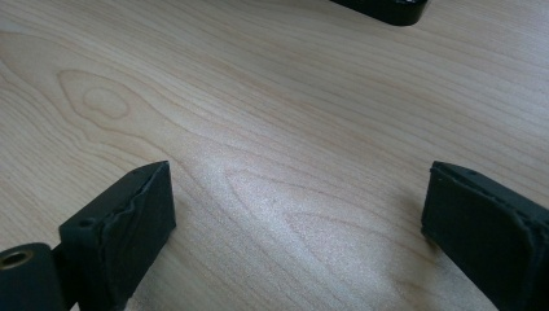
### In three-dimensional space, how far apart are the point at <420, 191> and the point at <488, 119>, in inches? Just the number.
1.9

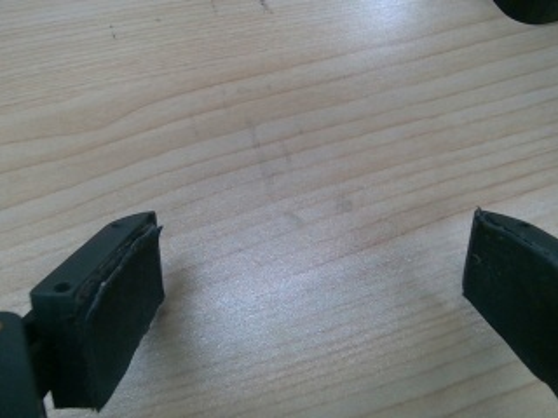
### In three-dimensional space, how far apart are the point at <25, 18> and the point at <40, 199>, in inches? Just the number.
3.5

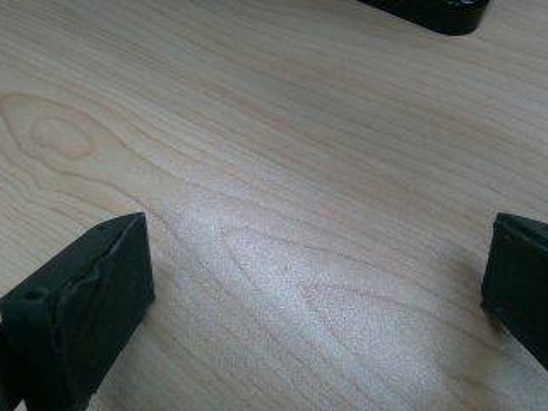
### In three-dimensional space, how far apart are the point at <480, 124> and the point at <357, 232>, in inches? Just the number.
2.3

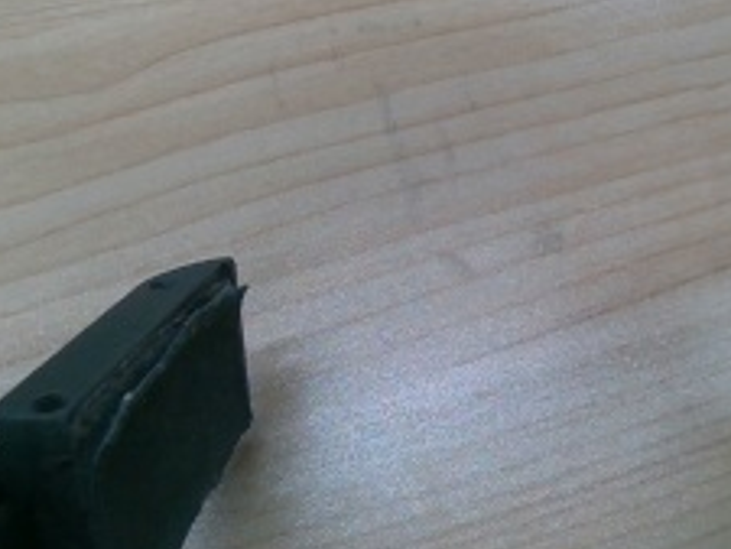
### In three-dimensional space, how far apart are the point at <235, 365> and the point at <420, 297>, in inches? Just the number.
1.5

